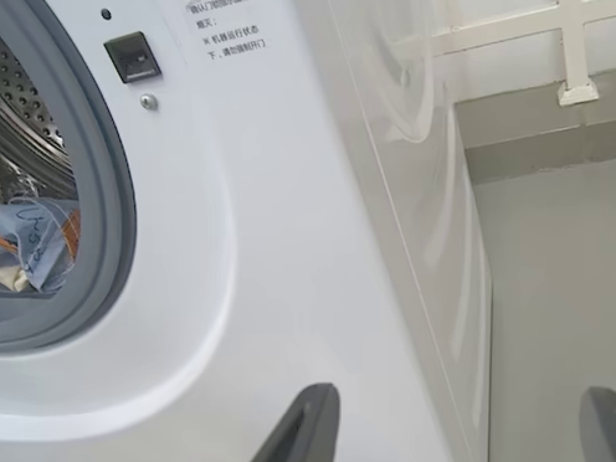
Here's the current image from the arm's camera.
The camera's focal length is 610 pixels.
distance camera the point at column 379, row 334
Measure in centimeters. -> 37.5 cm
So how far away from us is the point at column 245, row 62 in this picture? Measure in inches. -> 12.1 in
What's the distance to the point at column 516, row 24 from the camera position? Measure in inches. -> 40.5 in
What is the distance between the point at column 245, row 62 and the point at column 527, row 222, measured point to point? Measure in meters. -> 0.732 m
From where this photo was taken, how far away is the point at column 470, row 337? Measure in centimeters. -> 56.7 cm
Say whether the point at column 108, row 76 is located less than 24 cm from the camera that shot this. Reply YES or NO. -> NO
